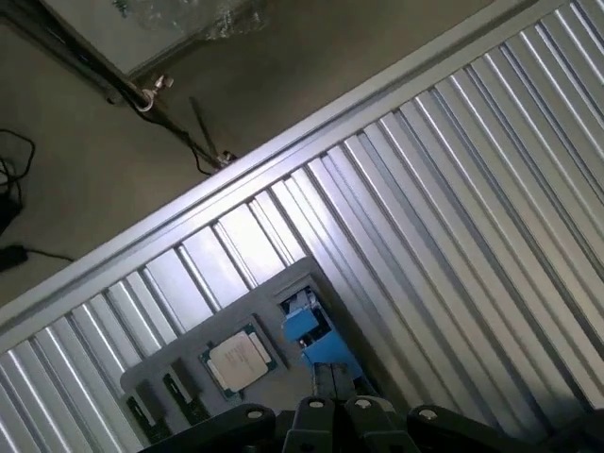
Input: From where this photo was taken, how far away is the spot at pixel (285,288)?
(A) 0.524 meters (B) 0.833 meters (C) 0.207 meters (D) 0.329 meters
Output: (D)
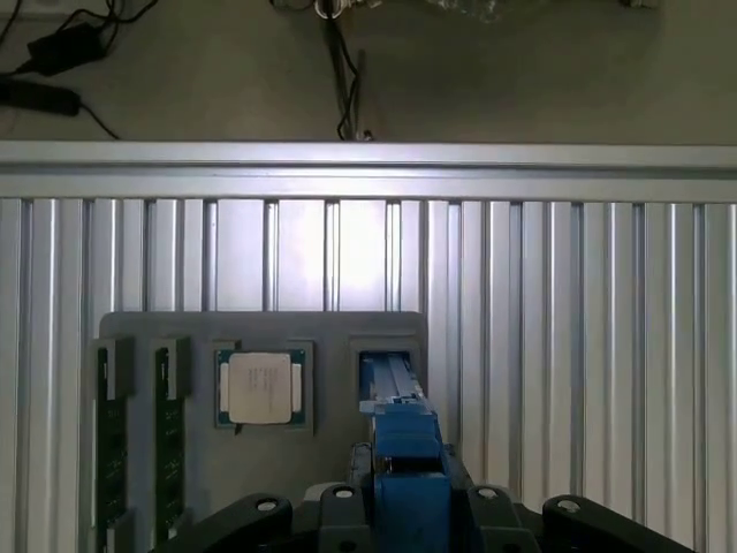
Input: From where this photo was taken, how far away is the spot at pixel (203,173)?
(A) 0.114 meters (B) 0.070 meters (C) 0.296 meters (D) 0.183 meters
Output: (C)
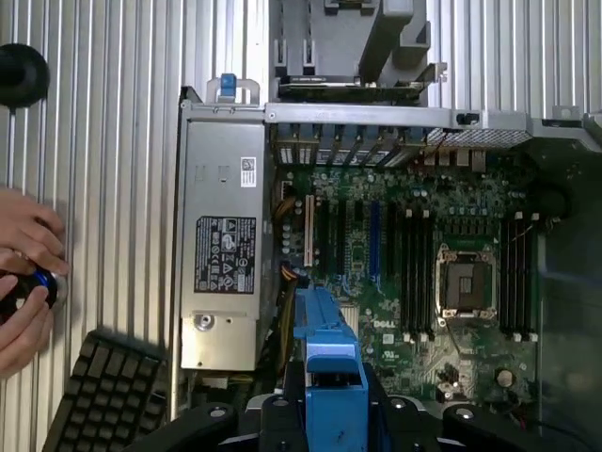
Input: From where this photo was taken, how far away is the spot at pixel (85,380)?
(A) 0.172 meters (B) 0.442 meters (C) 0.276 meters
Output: (B)
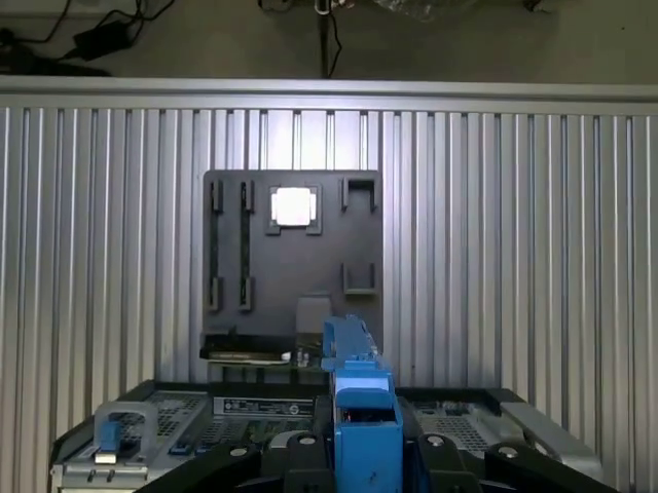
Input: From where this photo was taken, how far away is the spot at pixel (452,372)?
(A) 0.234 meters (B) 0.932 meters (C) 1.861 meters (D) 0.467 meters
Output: (D)
